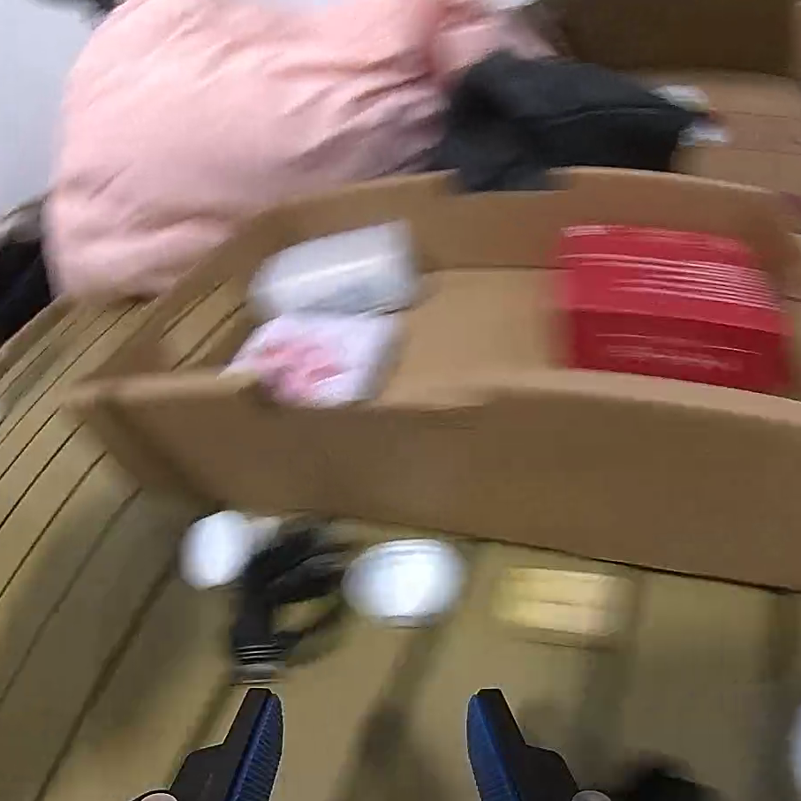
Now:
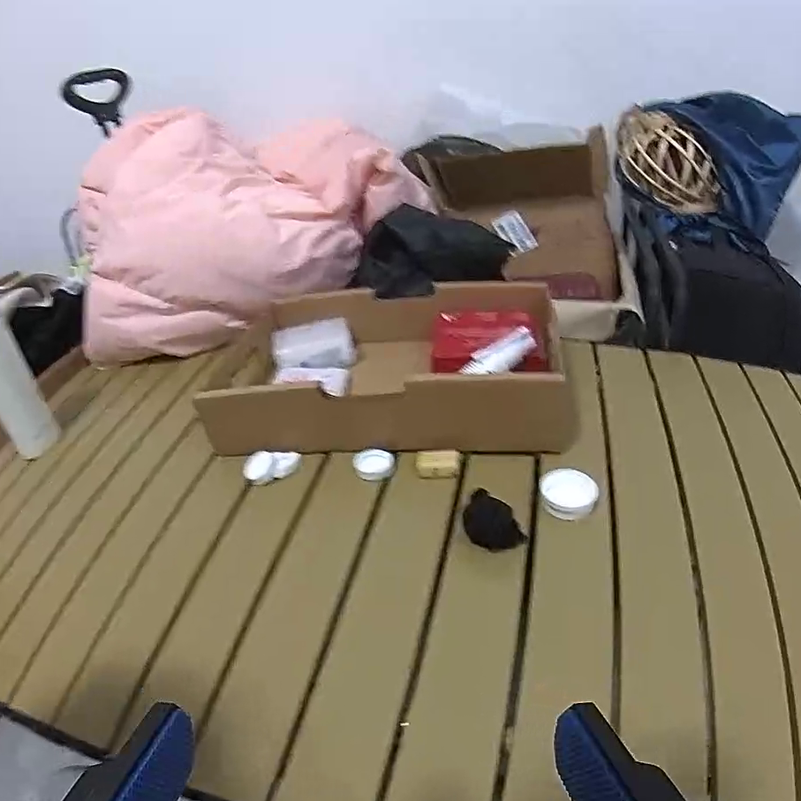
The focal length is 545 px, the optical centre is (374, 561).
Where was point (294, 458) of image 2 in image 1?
[240, 538]
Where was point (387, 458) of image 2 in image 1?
[442, 574]
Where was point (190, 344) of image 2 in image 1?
[169, 276]
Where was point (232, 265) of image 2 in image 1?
[213, 152]
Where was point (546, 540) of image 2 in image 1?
out of view
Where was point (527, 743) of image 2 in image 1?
out of view
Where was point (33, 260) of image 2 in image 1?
hidden
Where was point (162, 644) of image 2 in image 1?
out of view
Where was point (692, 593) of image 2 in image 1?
out of view
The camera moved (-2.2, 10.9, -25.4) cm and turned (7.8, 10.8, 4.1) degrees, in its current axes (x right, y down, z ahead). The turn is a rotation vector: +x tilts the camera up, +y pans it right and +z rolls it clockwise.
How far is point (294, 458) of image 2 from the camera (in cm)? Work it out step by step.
Match in image 1: (240, 538)
Lens distortion: small
Without the rotation = (240, 538) rotated by (-7.8, -10.8, -4.1) degrees = (125, 628)
Parallax in y = 628 - 458 = 170 px
Pixels from centre = 628 - 561 = 67 px
Depth = (focal length * move down - pixels from centre * move ahead) / parallax = (545 * 10.9 - 67 * (-25.4)) / 170 = (5940.5 - (-1701.8)) / 170 = 7642.3 / 170 = 45.0 cm
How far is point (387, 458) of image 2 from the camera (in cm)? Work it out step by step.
Match in image 1: (442, 574)
Lens distortion: small
Without the rotation = (442, 574) rotated by (-7.8, -10.8, -4.1) degrees = (342, 648)
Parallax in y = 648 - 458 = 190 px
Pixels from centre = 648 - 561 = 87 px
Depth = (focal length * move down - pixels from centre * move ahead) / parallax = (545 * 10.9 - 87 * (-25.4)) / 190 = (5940.5 - (-2209.8)) / 190 = 8150.3 / 190 = 42.9 cm
